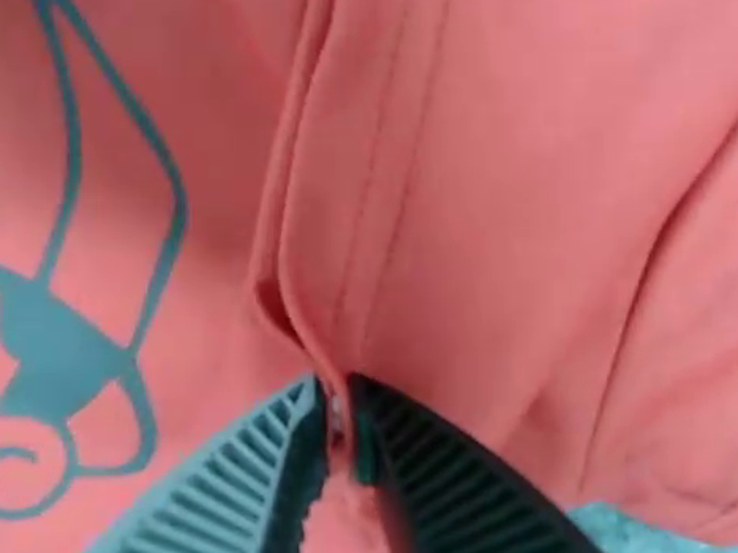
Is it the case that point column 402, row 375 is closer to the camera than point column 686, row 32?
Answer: no
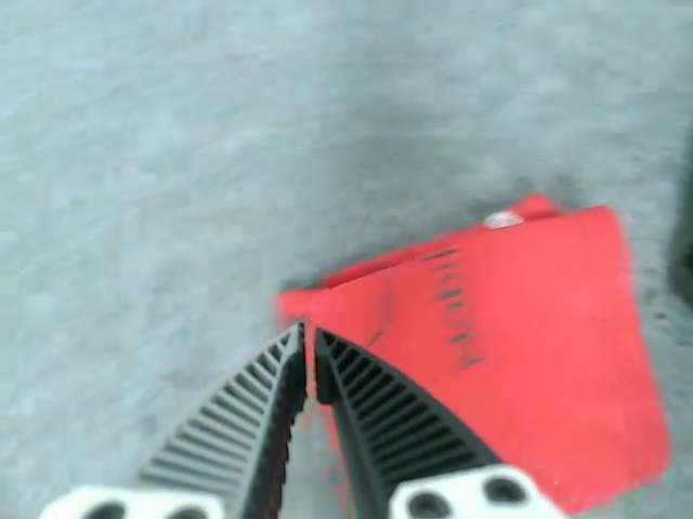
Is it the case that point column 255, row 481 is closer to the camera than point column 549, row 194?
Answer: yes
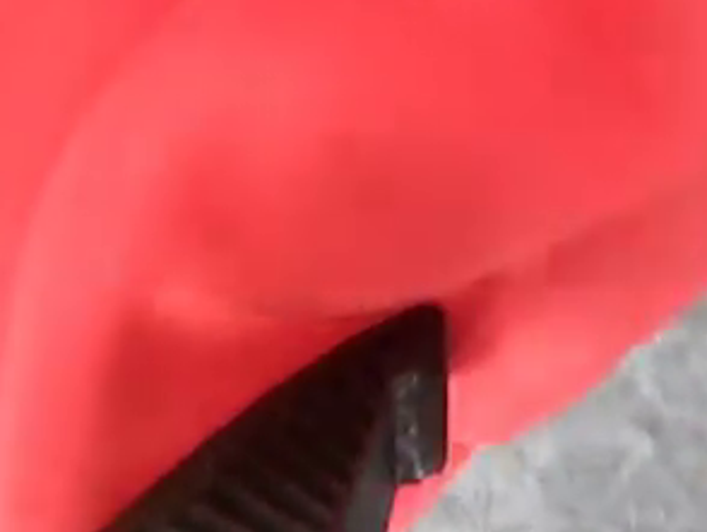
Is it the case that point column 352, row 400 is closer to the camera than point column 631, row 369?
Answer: yes
